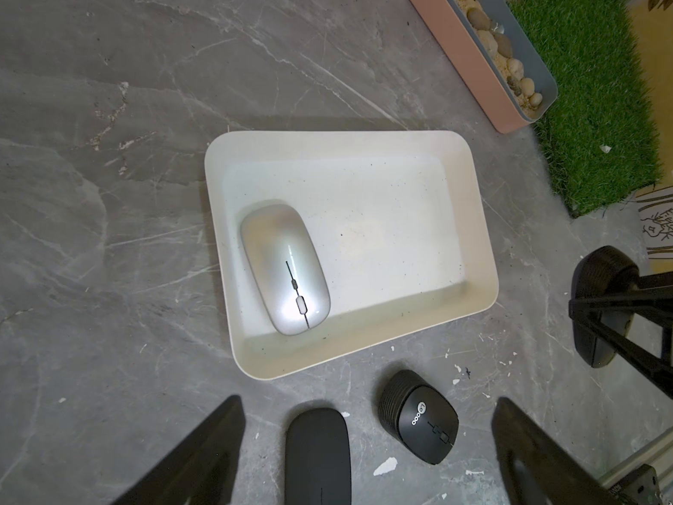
<question>aligned with the silver mouse at [283, 267] within 3.3 centimeters? Write 1 for yes and 0 for no.</question>
<answer>0</answer>
<question>Which way and how far, horizontally and vertically, to line the fingers up with the flat blk mouse at [317, 460]? In cm, please.</question>
<answer>left by 3.8 centimeters; down by 17.0 centimeters</answer>
<question>Along the line the hand is pointing, how far ahead of the fingertips does the silver mouse at [283, 267] lie? In cm, please.</question>
<answer>roughly 15.4 centimeters</answer>
